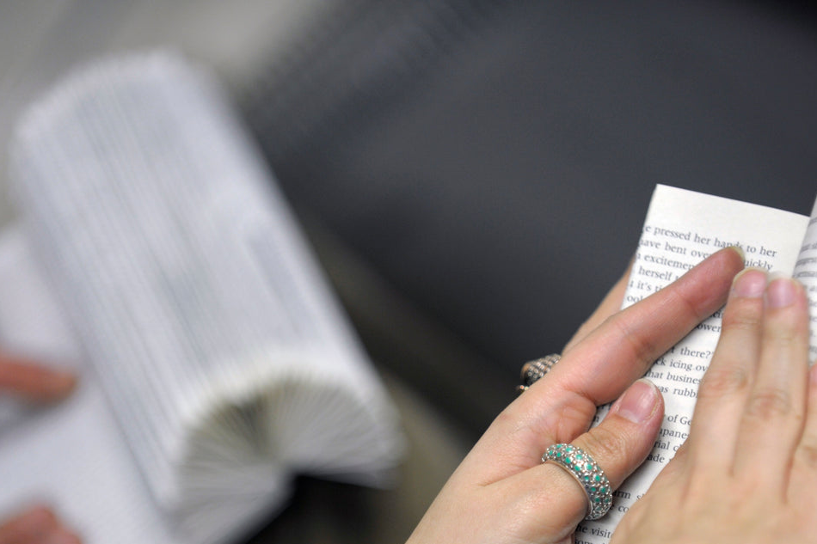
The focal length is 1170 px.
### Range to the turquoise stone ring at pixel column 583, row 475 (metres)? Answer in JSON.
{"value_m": 0.315}

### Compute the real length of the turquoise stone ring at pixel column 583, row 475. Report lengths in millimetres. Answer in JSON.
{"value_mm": 22}

